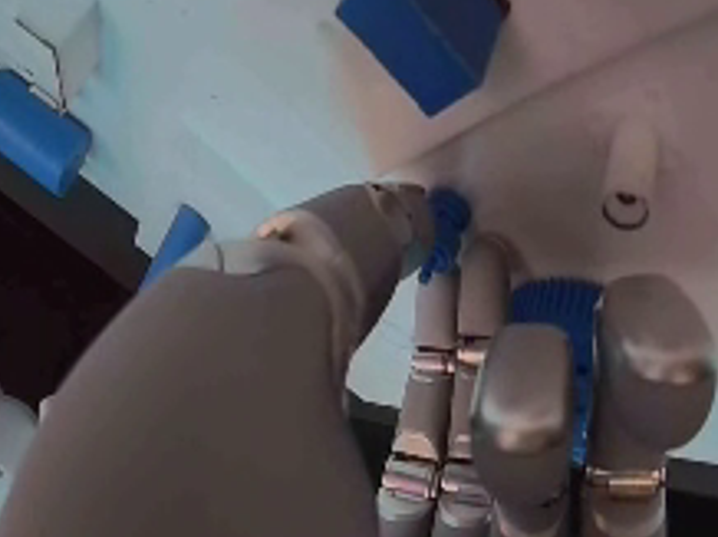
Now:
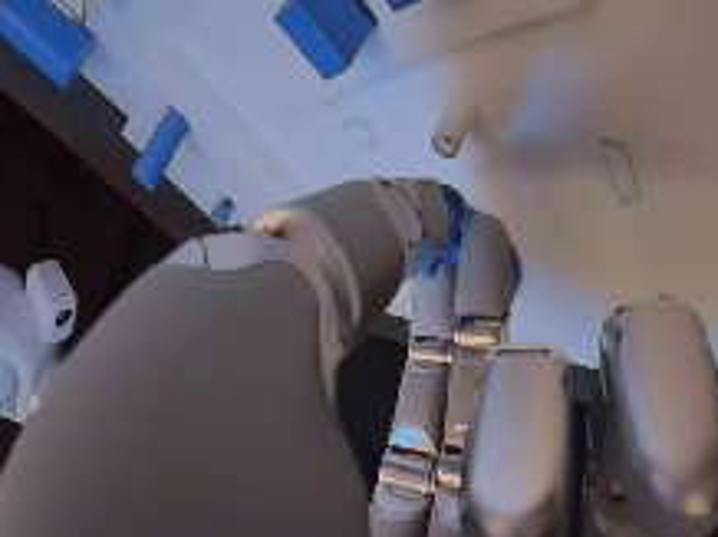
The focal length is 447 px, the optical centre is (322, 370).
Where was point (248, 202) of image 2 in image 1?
hidden
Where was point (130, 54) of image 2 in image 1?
[130, 144]
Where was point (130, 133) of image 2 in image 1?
[141, 240]
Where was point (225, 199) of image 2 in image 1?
hidden
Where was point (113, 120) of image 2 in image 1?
[125, 227]
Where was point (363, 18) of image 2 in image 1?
out of view
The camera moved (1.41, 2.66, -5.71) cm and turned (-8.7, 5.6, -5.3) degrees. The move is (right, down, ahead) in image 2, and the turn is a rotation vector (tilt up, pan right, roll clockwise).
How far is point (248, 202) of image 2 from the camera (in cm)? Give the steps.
In image 1: hidden, so can't triangulate
Depth: about 29.3 cm
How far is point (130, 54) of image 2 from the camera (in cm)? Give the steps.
In image 1: (130, 144)
Lens distortion: too large to triangulate
Depth: about 22.2 cm
